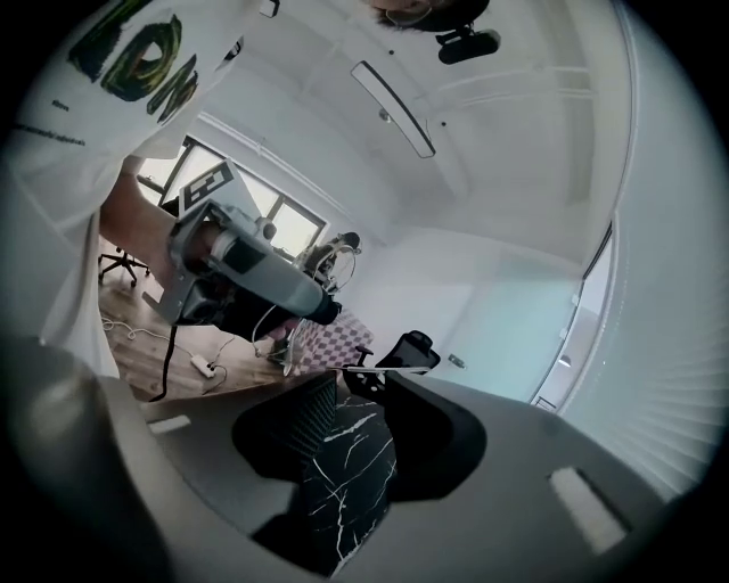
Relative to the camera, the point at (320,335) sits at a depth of 165 cm.
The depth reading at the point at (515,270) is 155 cm.
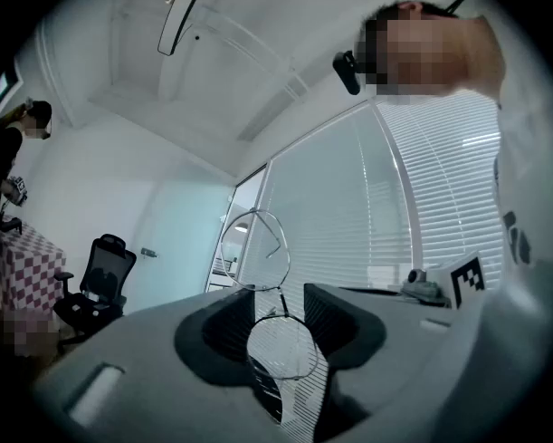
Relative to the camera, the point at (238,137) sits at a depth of 241 cm.
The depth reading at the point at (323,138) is 93 cm.
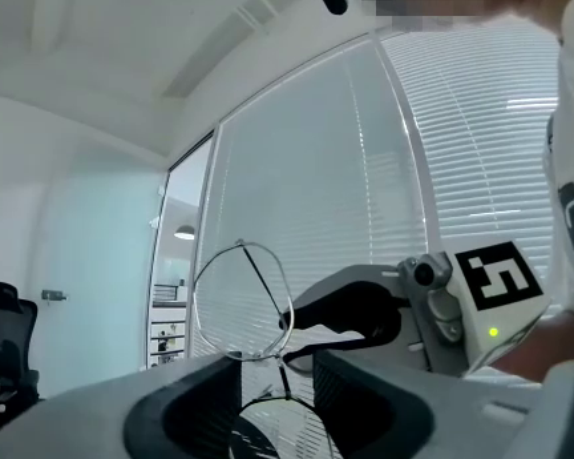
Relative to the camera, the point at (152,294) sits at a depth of 157 cm.
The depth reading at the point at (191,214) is 222 cm.
